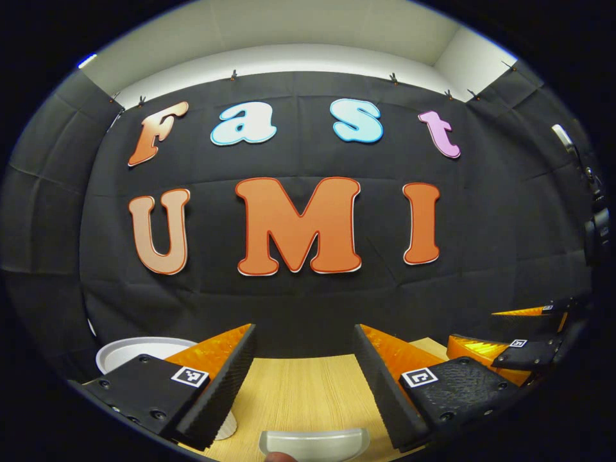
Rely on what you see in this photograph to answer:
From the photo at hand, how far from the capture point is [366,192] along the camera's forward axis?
1.313 feet

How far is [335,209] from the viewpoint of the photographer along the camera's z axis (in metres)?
0.39

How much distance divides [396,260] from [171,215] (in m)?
0.49

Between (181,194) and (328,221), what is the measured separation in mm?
313

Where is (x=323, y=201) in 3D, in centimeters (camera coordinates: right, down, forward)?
(3.0, -6.3, 38.5)

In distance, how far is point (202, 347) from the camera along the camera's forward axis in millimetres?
91

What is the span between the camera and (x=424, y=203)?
39.4cm

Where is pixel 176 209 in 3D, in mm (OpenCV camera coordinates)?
(-276, -53, 368)

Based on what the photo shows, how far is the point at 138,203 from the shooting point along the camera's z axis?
368 mm

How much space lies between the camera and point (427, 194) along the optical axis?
0.39 meters

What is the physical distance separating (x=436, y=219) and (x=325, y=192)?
0.857 feet

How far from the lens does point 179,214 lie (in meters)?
0.37

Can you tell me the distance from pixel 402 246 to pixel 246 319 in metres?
0.37

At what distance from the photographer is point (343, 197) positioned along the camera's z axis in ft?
1.27
